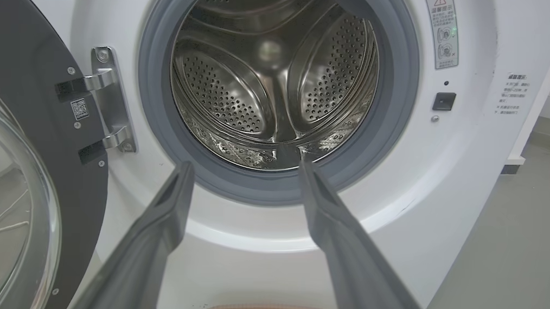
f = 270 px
[INFO] viewer distance to the drum at (274, 69): 27 inches.
[INFO] measured depth of point (196, 26): 25 inches.
